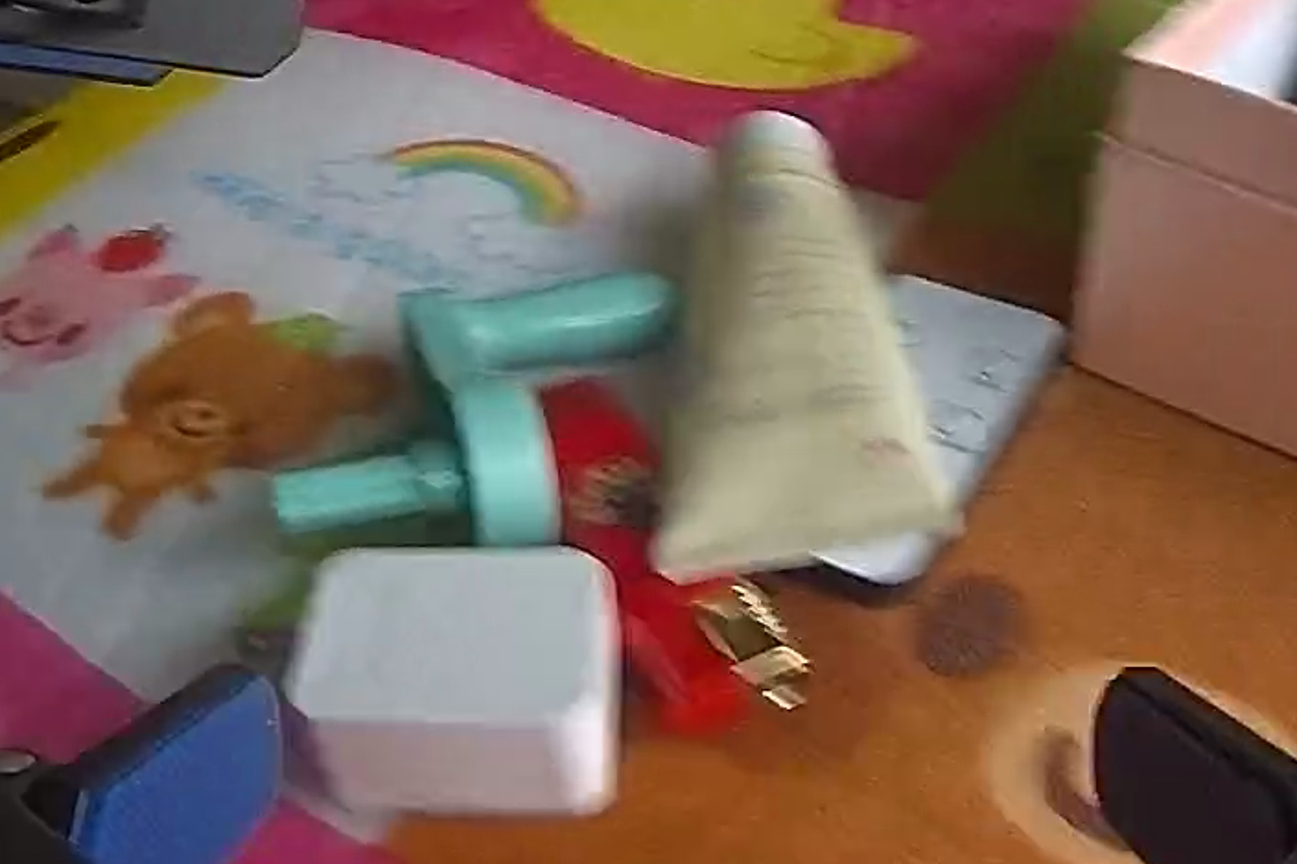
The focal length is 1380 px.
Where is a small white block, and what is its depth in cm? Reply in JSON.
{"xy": [452, 678], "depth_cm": 18.3}
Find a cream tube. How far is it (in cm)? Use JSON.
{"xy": [800, 420], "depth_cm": 22.2}
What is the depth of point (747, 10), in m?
0.42
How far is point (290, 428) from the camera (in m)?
0.26
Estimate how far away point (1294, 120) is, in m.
0.21
